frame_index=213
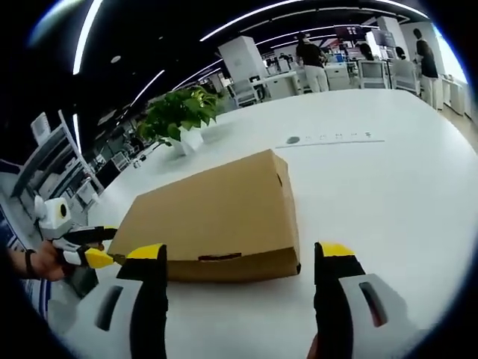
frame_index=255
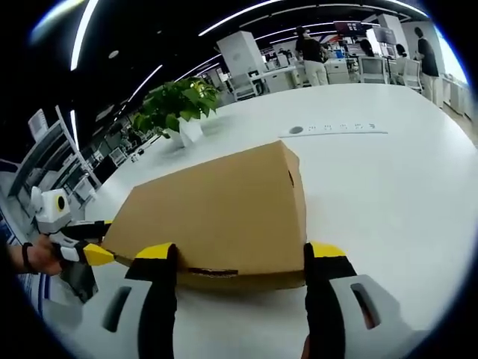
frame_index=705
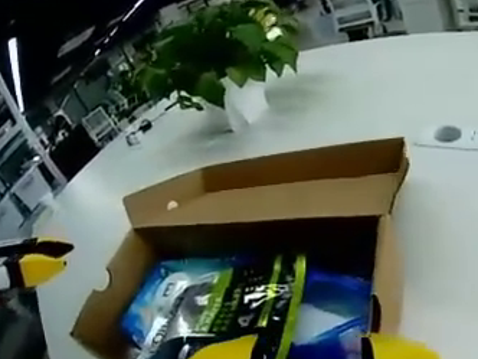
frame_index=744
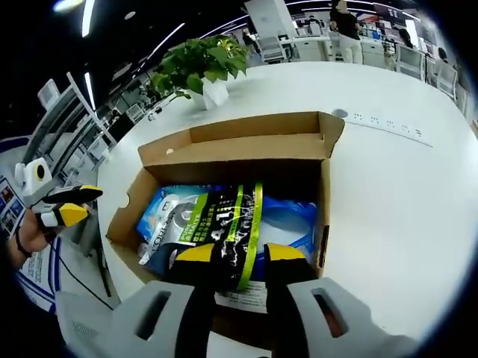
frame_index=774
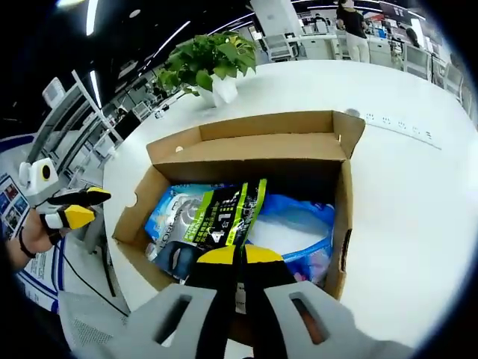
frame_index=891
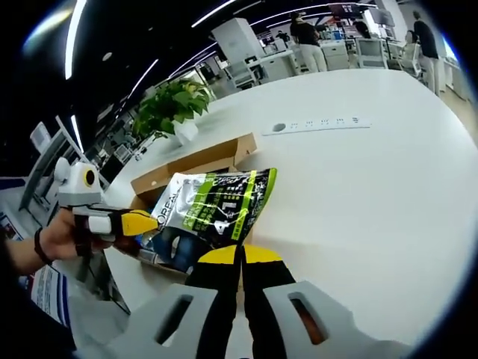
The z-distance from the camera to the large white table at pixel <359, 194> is 189 mm.
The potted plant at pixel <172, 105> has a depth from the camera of 539 mm.
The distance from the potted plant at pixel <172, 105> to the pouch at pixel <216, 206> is 553 mm.
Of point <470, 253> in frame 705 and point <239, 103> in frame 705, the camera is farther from point <239, 103> in frame 705.
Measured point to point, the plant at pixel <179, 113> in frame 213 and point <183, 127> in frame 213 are 68 mm apart.
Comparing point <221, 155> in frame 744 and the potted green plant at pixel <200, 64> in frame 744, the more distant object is the potted green plant at pixel <200, 64> in frame 744.
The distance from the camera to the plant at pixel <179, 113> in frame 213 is 537 mm.
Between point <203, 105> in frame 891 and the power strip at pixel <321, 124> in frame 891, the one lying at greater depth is point <203, 105> in frame 891.
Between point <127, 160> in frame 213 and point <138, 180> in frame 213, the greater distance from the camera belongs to point <127, 160> in frame 213.
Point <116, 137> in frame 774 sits 1586 mm from the camera.
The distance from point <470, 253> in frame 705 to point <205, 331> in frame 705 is 236 mm.
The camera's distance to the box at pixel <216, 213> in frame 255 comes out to 127 mm.
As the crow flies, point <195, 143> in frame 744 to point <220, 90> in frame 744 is 313 mm.
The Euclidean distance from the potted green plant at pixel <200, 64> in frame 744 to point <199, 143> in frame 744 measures 292 mm.
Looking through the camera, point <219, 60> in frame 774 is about 391 mm away.
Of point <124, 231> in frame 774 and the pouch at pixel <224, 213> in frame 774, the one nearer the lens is the pouch at pixel <224, 213> in frame 774.
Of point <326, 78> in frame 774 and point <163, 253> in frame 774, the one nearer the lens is point <163, 253> in frame 774.
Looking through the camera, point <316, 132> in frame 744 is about 242 mm away.
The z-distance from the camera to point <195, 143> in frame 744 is 353 mm.
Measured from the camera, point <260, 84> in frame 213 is 3010 mm away.
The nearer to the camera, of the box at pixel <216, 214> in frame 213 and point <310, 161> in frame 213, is the box at pixel <216, 214> in frame 213.
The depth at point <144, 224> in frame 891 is 159 mm.
